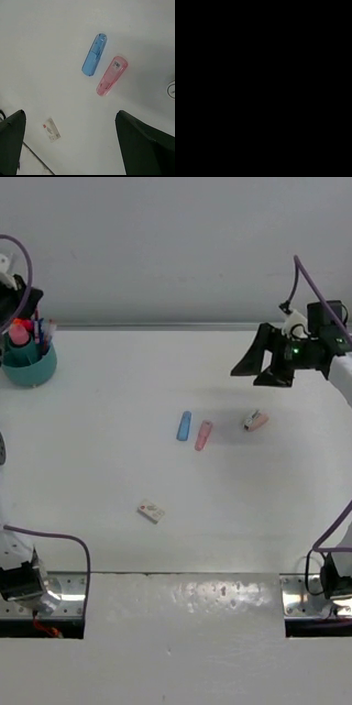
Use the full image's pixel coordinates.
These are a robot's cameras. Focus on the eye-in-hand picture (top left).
Give the distance from the end effector fingertips to the small pale eraser at (51, 129). Reply in plain English.
approx 34.4 cm
How distant is the pink tube at (112, 76) from the gripper fingertips? Reply in plain English.
It measures 19.7 cm.
Give me the fingertip distance to the blue tube at (94, 61). Reply in plain English.
About 21.8 cm.
